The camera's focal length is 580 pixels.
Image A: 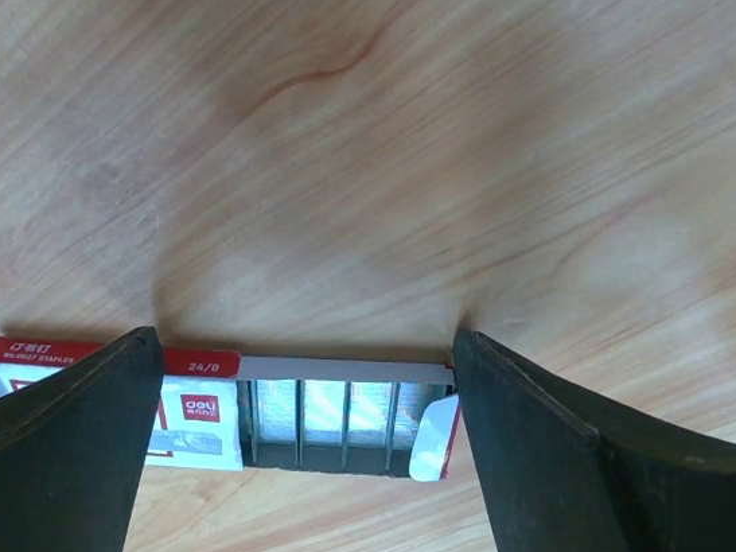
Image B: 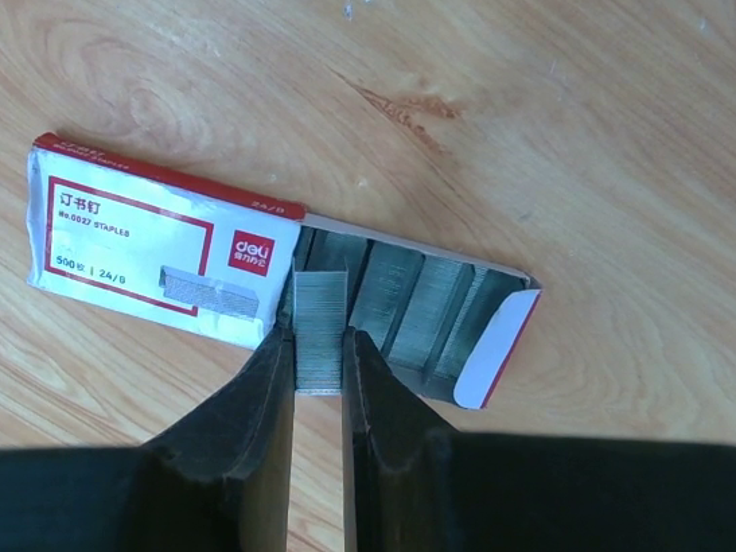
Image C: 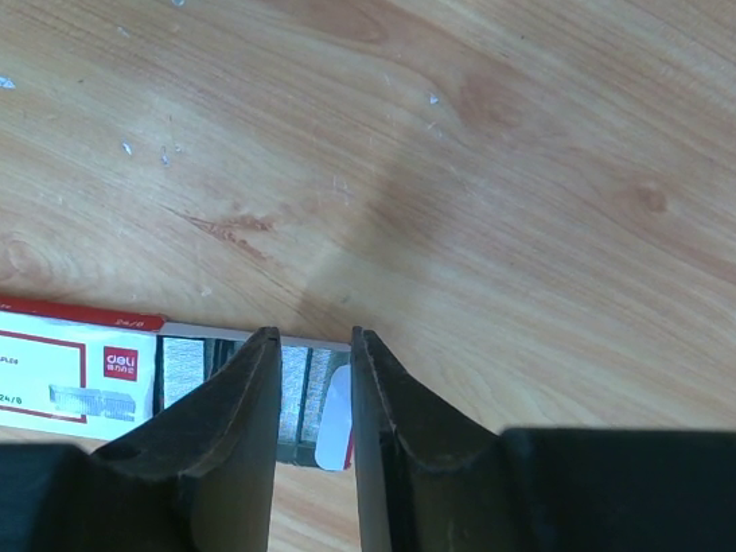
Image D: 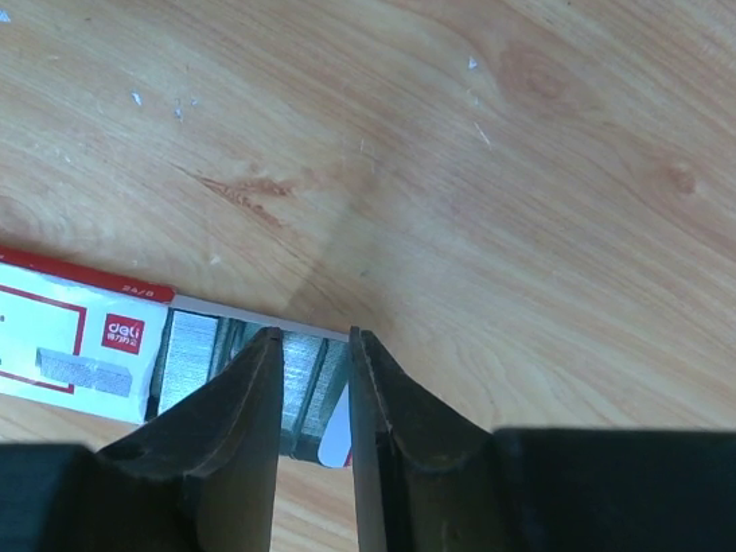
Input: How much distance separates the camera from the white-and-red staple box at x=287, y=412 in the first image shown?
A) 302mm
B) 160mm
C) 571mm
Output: B) 160mm
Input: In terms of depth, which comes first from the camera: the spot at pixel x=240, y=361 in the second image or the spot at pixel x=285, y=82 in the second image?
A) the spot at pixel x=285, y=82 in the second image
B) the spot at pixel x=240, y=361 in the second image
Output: A) the spot at pixel x=285, y=82 in the second image
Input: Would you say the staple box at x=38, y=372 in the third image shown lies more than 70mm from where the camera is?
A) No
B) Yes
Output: B) Yes
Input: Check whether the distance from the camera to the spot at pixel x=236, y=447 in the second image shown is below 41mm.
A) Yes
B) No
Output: B) No
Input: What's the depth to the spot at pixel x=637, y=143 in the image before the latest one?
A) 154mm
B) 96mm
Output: A) 154mm
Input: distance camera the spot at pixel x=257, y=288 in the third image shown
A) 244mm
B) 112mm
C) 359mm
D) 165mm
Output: D) 165mm
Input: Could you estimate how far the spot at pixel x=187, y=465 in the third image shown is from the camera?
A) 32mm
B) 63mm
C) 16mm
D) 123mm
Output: B) 63mm
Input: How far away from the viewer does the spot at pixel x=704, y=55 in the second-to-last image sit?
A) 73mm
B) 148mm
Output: B) 148mm
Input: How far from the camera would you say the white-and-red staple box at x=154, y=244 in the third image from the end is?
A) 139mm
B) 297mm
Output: A) 139mm
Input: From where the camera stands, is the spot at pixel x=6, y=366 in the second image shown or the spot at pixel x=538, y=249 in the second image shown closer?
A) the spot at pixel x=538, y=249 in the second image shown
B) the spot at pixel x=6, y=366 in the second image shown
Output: A) the spot at pixel x=538, y=249 in the second image shown
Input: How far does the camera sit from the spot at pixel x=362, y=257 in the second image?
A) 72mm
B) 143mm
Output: B) 143mm
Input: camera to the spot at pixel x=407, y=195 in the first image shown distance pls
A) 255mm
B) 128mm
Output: B) 128mm
